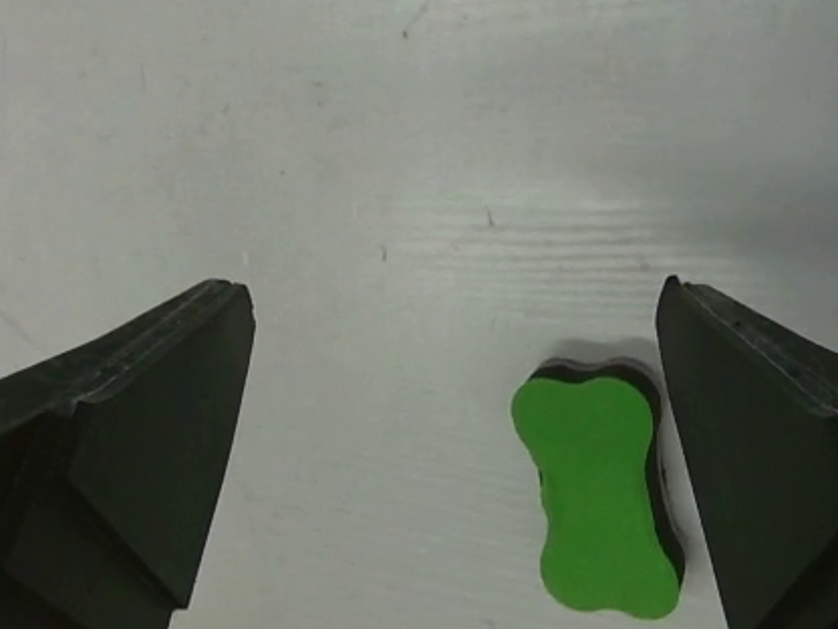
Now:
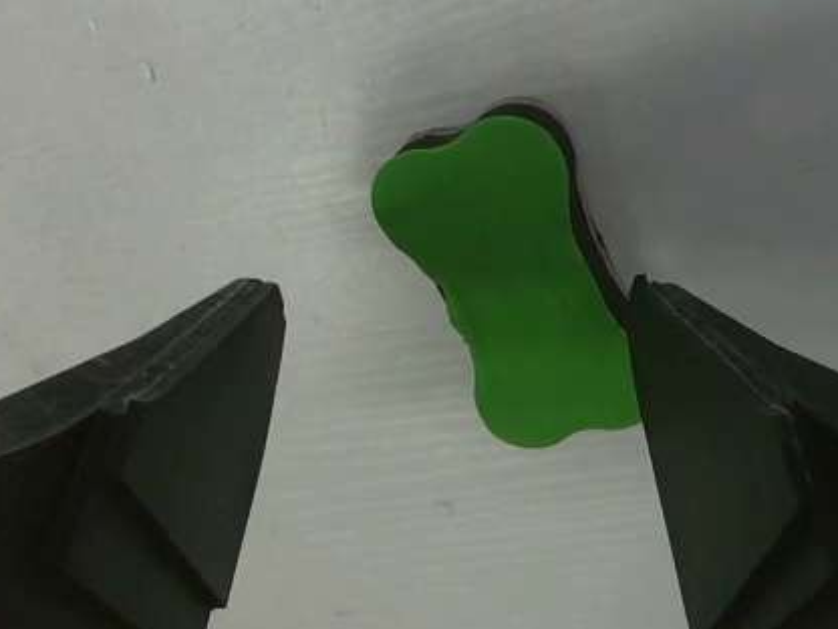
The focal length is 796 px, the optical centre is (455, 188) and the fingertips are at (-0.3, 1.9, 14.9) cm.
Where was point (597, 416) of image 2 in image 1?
[624, 603]
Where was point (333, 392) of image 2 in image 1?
[434, 510]
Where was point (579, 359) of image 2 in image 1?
[623, 558]
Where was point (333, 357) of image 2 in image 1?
[442, 486]
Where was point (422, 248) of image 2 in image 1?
[536, 444]
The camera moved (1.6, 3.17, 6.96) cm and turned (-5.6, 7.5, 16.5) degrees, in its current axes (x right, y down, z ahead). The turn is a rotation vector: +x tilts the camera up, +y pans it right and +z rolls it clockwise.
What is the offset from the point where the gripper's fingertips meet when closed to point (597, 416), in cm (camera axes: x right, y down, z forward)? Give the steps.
Match in image 1: (624, 603)
Lens distortion: small, but the shift is too small to rely on once the turn is undone
Depth by eye ≈ 16.2 cm
Right of the camera = (x - centre x) × depth / focal length = (597 - 455) × 16.2 / 796 = 2.9 cm
Down from the camera = (y - centre y) × depth / focal length = (416 - 188) × 16.2 / 796 = 4.6 cm
Offset = (right, down, depth) - fingertips = (2.9, 4.6, 16.2) - (-0.3, 1.9, 14.9) = (3.2, 2.7, 1.3) cm
Between the fingers? no
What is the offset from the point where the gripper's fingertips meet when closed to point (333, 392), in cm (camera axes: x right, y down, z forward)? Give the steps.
Match in image 1: (434, 510)
Lens distortion: small
Without the rotation = (434, 510) rotated by (5.6, -7.5, -16.5) degrees = (412, 432)
Shift in x = 412 - 333 = 79 px
Pixels from centre = 412 - 455 = -43 px
Depth = (focal length × move right - pixels from centre × move ahead) / shift = (796 × 1.6 - (-43) × 6.96) / 79 = (1273.6 - (-299.28)) / 79 = 1572.88 / 79 = 19.9 cm
Right of the camera = (x - centre x) × depth / focal length = (333 - 455) × 19.9 / 796 = -3.0 cm
Down from the camera = (y - centre y) × depth / focal length = (392 - 188) × 19.9 / 796 = 5.1 cm
Offset = (right, down, depth) - fingertips = (-3.0, 5.1, 19.9) - (-0.3, 1.9, 14.9) = (-2.7, 3.2, 5.0) cm
Between the fingers? no
